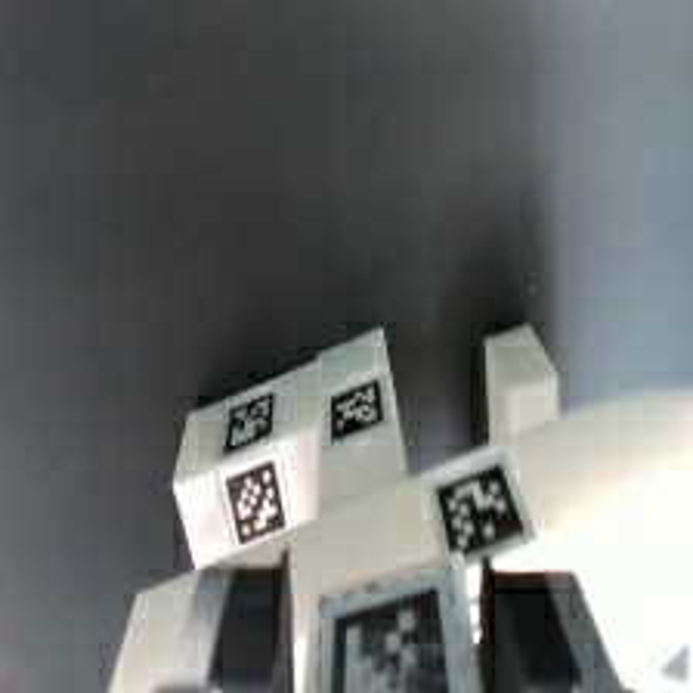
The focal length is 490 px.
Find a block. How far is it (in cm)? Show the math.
Position in the image: (363, 434)
Endpoints: (323, 420), (397, 420)
Apparent size = 397 - 323 = 74 px
Real size ~ 2.9 cm
Depth = focal length * real size / apparent size = 490 * 2.9 / 74 = 19.2 cm
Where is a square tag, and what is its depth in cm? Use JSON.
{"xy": [249, 422], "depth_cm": 20.8}
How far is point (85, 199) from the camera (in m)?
0.200
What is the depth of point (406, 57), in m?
0.198
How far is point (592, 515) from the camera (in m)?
0.130
